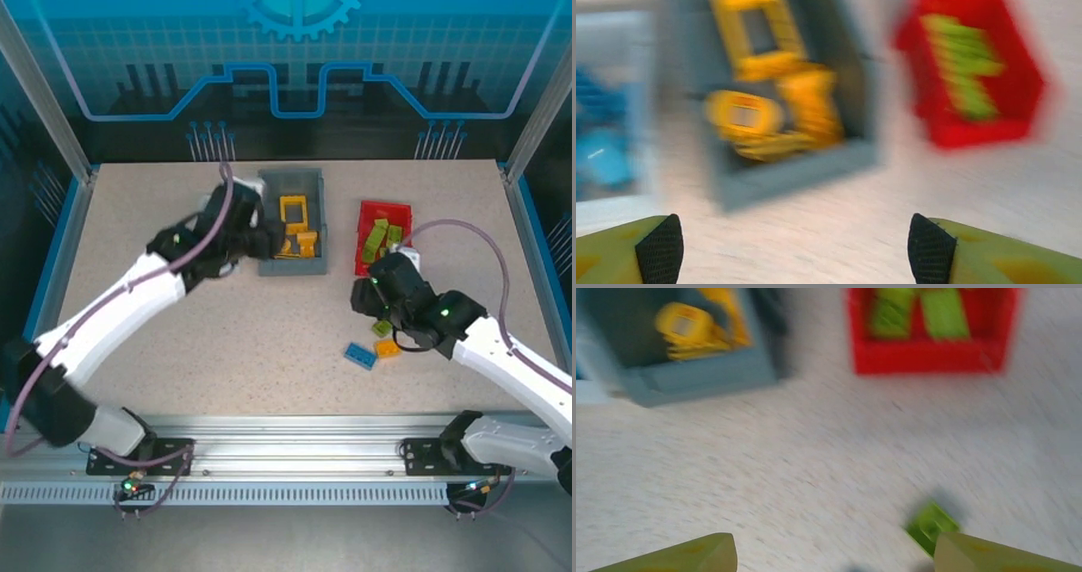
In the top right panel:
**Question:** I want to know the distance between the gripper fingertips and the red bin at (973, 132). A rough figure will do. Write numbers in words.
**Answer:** thirty-one centimetres

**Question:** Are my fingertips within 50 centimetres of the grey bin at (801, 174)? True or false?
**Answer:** true

